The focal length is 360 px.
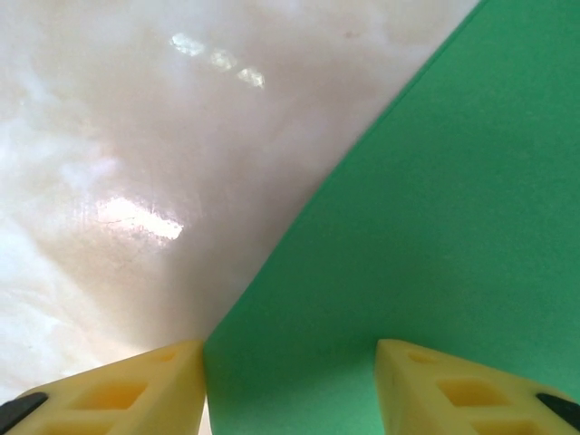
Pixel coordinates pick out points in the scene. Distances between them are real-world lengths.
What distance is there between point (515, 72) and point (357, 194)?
3.7cm

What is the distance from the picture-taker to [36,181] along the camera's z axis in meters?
0.083

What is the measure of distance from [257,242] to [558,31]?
7.1 cm

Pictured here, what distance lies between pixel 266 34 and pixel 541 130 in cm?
5.7

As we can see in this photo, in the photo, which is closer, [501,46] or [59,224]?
[501,46]

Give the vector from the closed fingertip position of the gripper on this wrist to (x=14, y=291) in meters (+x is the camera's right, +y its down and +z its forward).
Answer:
(-0.075, -0.016, 0.001)

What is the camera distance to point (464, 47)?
0.066m

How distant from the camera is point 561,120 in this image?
6.9cm

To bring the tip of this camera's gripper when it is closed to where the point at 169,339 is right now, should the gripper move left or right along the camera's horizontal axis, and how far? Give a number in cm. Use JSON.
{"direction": "left", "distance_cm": 3.3}

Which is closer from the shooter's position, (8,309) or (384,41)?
(384,41)

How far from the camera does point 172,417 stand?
0.069 meters

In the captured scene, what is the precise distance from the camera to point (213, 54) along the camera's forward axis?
0.070m

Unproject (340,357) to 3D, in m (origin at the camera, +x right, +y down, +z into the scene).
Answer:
(0.013, 0.035, 0.090)

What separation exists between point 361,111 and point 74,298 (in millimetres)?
86

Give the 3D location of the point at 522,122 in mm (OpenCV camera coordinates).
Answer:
(46, -19, 70)

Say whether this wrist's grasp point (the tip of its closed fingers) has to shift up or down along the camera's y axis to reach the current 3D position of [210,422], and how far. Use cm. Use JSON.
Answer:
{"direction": "down", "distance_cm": 2.2}

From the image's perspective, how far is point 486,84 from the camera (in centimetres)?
6.8

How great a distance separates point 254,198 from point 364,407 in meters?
0.064

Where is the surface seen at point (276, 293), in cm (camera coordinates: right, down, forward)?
(-0.3, 1.7, 8.6)

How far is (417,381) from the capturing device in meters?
0.068

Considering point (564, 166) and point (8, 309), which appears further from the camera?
point (8, 309)

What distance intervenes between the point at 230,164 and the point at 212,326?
4.3cm

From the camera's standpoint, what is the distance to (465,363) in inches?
2.93

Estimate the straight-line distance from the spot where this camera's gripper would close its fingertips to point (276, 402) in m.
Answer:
0.015

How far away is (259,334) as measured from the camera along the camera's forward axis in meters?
0.090
